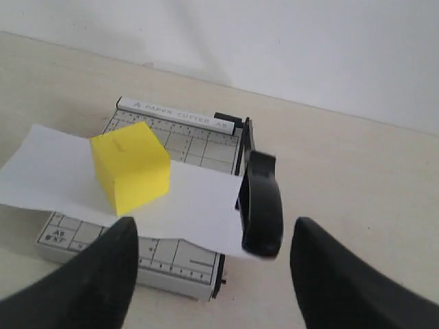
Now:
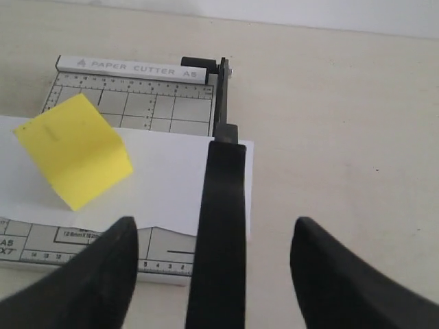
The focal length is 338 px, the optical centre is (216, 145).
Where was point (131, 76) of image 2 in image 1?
[174, 120]
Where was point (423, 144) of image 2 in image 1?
[410, 212]
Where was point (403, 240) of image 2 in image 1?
hidden
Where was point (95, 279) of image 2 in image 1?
on the gripper
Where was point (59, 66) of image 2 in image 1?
[119, 104]
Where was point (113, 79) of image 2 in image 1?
[159, 120]
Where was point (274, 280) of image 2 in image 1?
[276, 305]
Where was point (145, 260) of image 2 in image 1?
[171, 266]
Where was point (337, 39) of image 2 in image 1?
[340, 119]
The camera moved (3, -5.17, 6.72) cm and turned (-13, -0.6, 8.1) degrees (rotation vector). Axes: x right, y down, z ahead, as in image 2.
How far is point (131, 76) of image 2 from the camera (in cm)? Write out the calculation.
Match in image 1: (174, 120)
Lens distortion: small
Corrected for the turn = (174, 120) rotated by (13, 0.6, -8.1) degrees = (167, 47)
Parallax in x = 167 − 131 = 36 px
Pixels from centre = 167 − 216 = -49 px
Depth = (focal length × move right − pixels from centre × move ahead) / parallax = (338 × 3 − (-49) × 6.72) / 36 = (1014 − (-329.28)) / 36 = 1343.28 / 36 = 37.3 cm
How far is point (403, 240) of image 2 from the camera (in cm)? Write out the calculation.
Match in image 1: hidden, so can't triangulate
Depth by eye ≈ 33.3 cm
